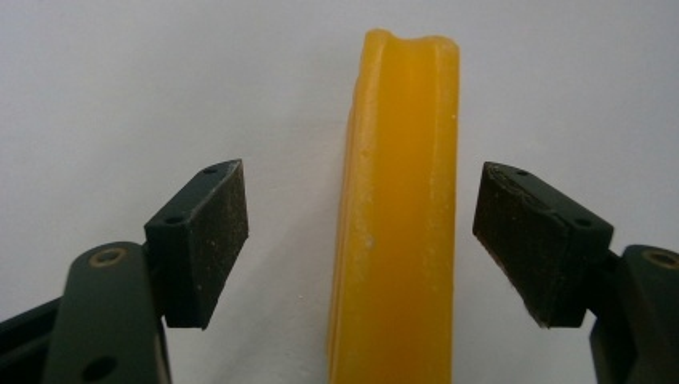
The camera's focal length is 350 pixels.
Operator: Tell me the distance from the camera to the point at 606,122. Say it as you would aloud.
Robot: seven inches
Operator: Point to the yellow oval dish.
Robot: yellow oval dish not found
Operator: Find the bar and give the pixel.
Robot: 397,216
Operator: What's the depth to the point at 93,58? Say it as you would aloud.
Robot: seven inches
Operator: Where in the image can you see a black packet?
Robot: not in the image
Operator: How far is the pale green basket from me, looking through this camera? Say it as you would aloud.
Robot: pale green basket not found
